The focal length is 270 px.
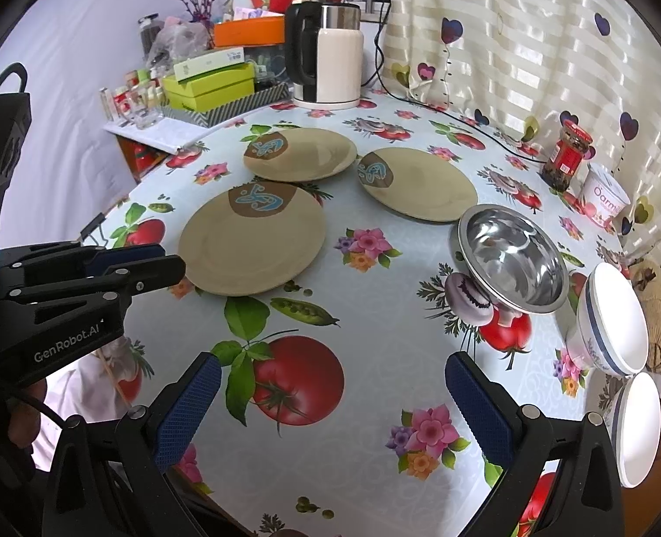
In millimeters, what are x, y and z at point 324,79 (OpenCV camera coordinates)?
(-12, -362, 420)

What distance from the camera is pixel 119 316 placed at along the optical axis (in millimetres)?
79

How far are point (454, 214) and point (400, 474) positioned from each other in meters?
0.248

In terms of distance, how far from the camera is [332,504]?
0.123 meters

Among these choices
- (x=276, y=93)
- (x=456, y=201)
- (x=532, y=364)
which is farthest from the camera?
(x=276, y=93)

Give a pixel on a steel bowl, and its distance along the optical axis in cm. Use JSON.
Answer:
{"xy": [513, 257], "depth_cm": 23.6}

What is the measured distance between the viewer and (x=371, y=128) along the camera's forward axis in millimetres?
417

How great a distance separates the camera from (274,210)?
27.6 cm

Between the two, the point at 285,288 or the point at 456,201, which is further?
the point at 456,201

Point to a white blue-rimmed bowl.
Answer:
(614, 325)

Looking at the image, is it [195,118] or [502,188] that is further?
[195,118]

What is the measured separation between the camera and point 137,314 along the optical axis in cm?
20.3

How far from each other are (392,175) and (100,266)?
1.019ft

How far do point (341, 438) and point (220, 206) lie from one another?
9.97 inches

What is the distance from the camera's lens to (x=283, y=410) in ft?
0.539

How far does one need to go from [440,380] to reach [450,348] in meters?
0.029

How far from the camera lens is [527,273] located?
0.224 meters

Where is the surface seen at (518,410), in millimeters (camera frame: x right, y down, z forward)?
(58, 43, 59)

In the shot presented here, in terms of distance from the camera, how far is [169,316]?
8.06 inches
